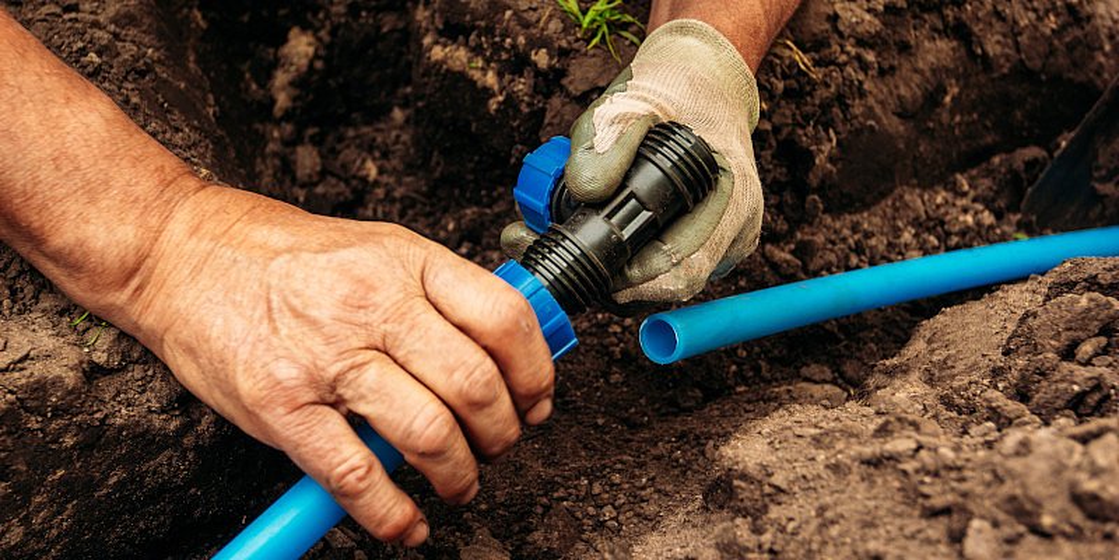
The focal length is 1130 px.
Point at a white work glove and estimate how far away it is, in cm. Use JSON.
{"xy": [691, 101], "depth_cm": 42.0}
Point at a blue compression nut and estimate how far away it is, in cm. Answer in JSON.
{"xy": [540, 182], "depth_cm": 39.8}
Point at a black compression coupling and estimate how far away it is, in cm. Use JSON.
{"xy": [620, 219], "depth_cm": 37.4}
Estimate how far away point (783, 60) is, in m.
0.501
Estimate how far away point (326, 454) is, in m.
0.339
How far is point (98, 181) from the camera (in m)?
0.374
